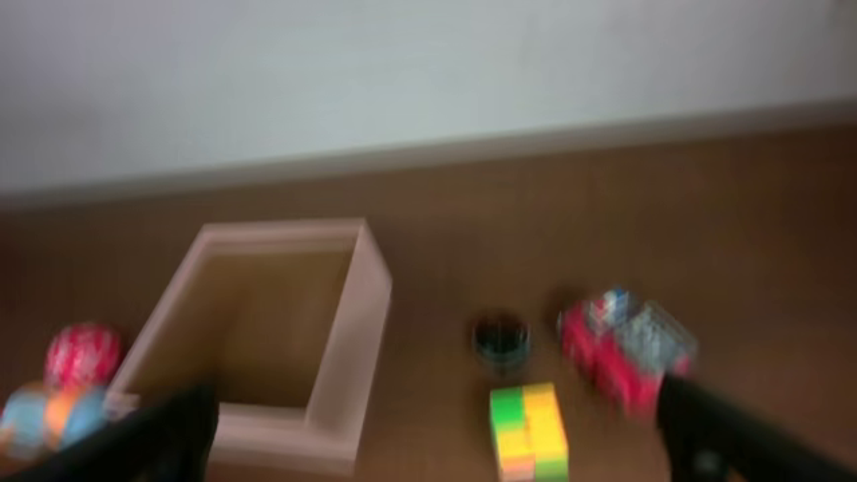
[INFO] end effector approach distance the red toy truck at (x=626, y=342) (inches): 8
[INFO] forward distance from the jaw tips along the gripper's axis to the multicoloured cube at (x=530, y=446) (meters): 0.15
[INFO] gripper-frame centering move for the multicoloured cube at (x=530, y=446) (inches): right 3 / down 8
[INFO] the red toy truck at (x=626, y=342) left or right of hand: right
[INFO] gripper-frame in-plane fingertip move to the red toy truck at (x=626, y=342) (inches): right 6 / down 5
